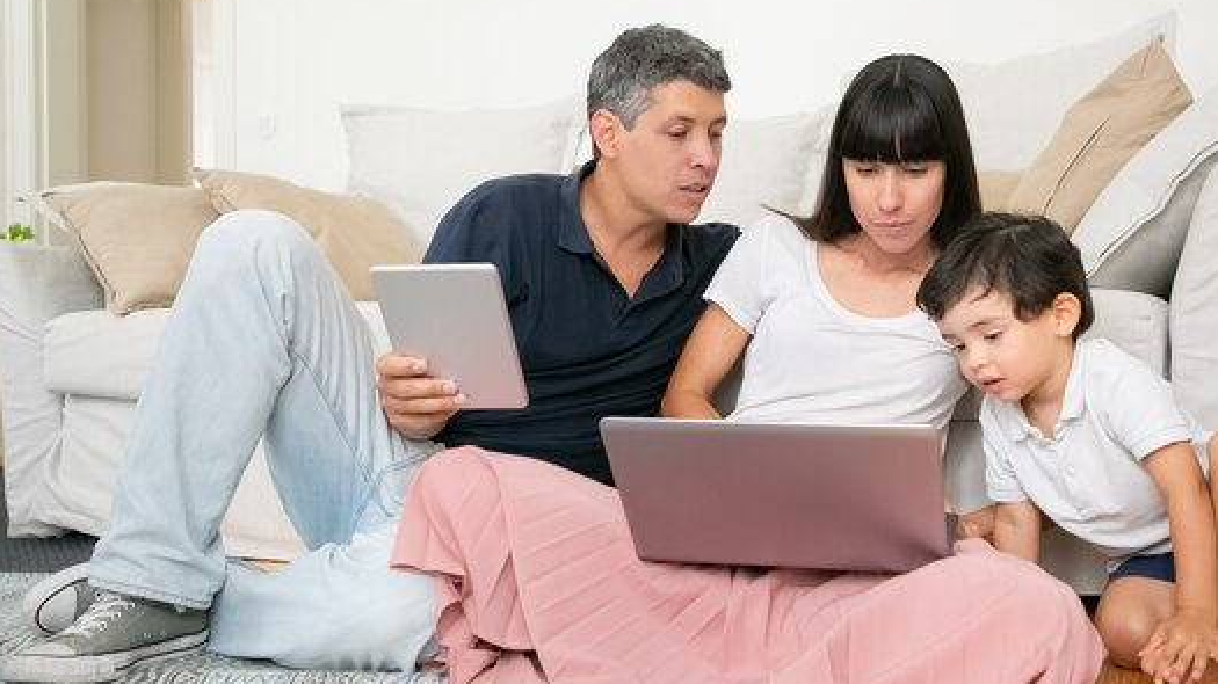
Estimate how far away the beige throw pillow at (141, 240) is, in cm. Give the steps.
Edge pixels: (45, 205), (214, 206)
Actual size ~ 35.9 cm
Size in pixels = sqrt((214 - 45)**2 + (206 - 205)**2) = 169 px
Focal length ~ 1320 px
Distance from the camera = focal length * actual size / size in pixels = 1320 * 35.9 / 169 = 280.4 cm
